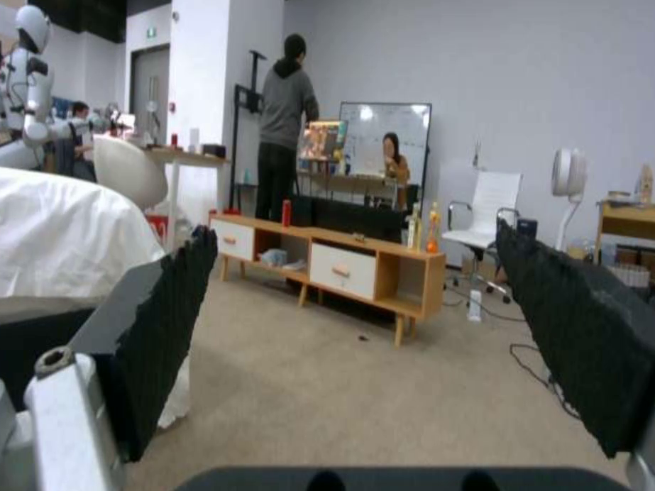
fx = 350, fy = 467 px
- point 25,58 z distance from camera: 2124 millimetres
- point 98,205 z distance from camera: 781 millimetres
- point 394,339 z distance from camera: 1885 millimetres
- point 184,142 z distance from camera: 4529 millimetres
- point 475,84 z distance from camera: 4136 millimetres
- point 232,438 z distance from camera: 1014 millimetres
